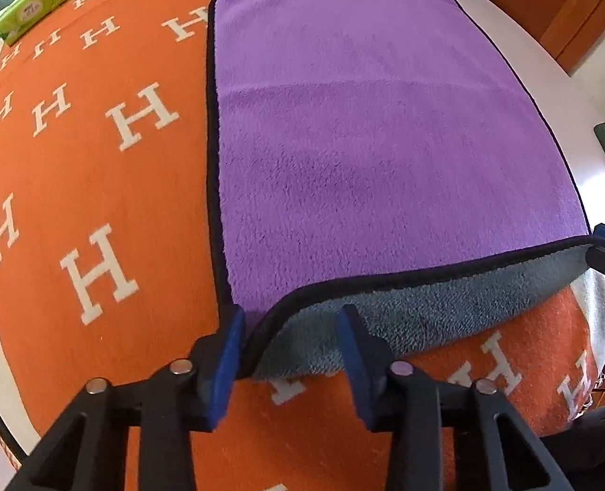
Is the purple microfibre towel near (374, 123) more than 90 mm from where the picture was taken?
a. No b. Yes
b. Yes
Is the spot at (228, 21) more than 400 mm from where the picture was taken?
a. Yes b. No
b. No
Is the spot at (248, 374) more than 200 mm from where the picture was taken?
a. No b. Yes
a. No
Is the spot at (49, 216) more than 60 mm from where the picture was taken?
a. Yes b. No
a. Yes
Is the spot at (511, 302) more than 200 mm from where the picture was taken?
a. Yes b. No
b. No
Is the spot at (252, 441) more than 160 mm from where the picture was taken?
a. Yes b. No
b. No
